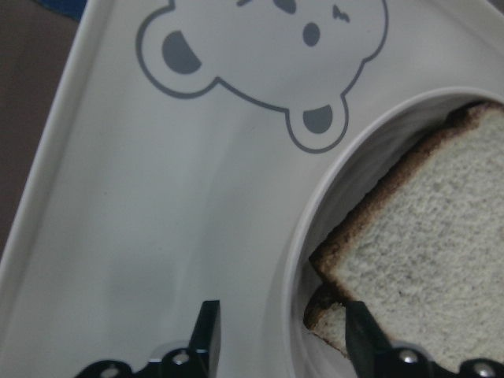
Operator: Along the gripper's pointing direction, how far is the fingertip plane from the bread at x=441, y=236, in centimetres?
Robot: 0.9 cm
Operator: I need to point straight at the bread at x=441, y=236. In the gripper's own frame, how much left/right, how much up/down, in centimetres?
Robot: right: 7.2 cm and up: 3.6 cm
